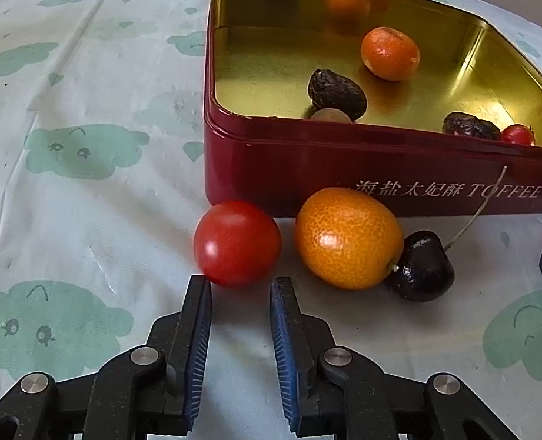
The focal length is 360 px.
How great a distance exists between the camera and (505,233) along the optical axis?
0.556ft

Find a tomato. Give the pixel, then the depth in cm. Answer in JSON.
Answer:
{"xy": [237, 244], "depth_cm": 11.5}

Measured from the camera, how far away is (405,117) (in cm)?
21.2

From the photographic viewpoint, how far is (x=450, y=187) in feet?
0.498

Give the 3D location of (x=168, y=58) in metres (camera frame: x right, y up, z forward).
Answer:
(-0.067, 0.107, 0.216)

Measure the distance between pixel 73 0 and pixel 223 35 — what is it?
0.177 m

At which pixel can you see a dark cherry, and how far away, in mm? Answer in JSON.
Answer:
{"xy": [420, 273], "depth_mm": 129}

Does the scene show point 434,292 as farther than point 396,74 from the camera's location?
No

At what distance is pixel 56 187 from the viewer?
0.473ft

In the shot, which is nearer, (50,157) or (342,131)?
(342,131)

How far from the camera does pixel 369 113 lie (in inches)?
8.16

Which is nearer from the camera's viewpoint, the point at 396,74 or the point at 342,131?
the point at 342,131

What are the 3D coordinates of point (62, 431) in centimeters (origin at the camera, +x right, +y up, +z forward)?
(-4.6, -5.0, 6.3)

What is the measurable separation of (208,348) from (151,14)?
26.7 centimetres

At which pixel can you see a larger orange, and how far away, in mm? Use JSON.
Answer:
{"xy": [346, 247], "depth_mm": 120}

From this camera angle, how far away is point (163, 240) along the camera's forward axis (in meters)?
0.140

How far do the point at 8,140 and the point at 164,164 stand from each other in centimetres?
9.5

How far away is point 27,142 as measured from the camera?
0.514 ft

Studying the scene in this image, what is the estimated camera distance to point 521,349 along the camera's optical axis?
131mm

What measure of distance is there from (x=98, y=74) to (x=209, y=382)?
19.3cm
